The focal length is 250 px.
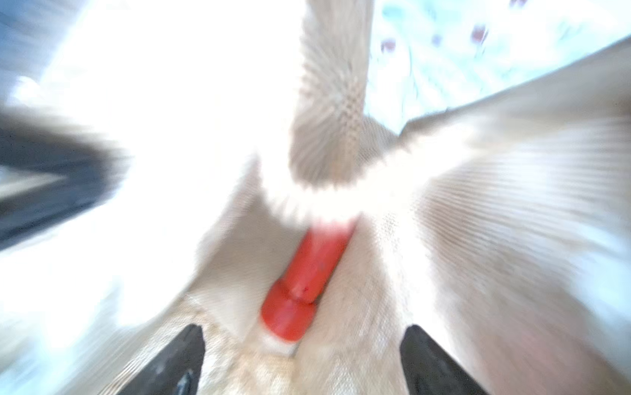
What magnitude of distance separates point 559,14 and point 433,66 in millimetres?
99

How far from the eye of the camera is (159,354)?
7.4 centimetres

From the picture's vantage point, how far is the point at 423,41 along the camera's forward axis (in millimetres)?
234

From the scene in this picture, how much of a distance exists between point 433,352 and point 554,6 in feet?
0.932

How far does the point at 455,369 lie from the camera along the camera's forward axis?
7.1 centimetres

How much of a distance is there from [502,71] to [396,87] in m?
0.087

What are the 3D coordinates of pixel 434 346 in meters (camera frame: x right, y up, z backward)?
(0.037, -0.043, -0.080)

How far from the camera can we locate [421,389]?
85 mm

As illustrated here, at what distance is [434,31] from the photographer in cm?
23.2

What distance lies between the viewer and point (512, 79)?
0.221 meters

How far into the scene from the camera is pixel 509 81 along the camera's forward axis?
22.1 centimetres

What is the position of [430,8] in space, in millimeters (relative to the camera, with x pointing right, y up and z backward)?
(104, 160, -232)

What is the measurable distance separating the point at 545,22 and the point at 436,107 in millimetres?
102

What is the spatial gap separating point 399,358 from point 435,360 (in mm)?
45

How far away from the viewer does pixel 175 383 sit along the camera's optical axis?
74 mm

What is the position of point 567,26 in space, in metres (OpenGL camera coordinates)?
(0.205, 0.130, -0.213)

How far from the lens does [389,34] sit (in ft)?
0.785
